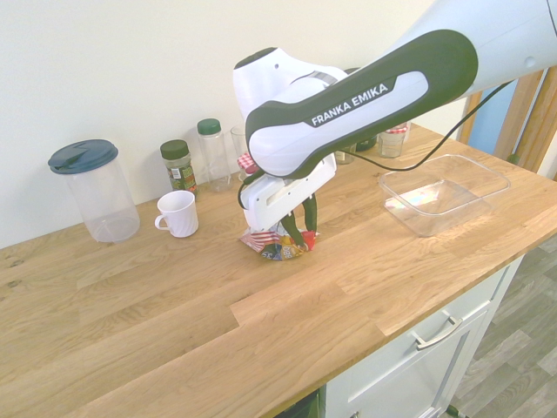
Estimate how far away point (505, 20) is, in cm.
26.0
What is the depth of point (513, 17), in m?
0.257
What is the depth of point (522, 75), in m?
0.294
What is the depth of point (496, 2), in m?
0.259
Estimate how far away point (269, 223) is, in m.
0.570
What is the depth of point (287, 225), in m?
0.622
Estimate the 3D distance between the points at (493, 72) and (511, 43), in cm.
2.3
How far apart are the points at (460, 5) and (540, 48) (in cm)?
6.8
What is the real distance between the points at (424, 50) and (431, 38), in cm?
1.0
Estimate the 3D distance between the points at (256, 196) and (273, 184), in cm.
3.7
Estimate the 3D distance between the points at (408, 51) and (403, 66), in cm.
1.1
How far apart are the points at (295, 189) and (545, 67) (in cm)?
36.5
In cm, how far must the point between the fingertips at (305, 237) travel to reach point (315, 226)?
2.9
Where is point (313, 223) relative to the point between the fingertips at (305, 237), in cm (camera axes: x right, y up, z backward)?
1.4, 2.8, 1.4
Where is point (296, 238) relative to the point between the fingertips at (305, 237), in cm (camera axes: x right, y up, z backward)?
-2.1, 0.1, 3.6
